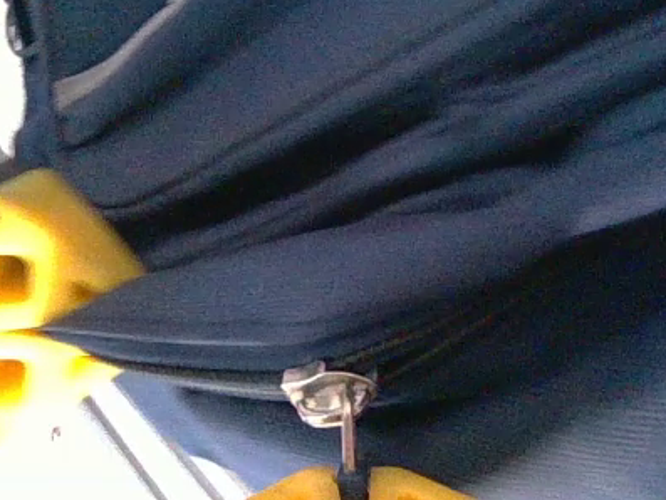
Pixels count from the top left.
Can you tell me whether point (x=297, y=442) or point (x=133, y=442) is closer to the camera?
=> point (x=297, y=442)
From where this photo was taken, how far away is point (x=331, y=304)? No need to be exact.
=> 10 centimetres
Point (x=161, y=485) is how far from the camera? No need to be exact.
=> 31 centimetres
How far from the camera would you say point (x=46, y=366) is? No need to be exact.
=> 13 centimetres
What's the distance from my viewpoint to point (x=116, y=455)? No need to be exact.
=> 33 centimetres
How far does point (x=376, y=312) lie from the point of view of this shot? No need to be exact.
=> 10 centimetres
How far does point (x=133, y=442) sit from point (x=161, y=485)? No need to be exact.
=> 3 centimetres
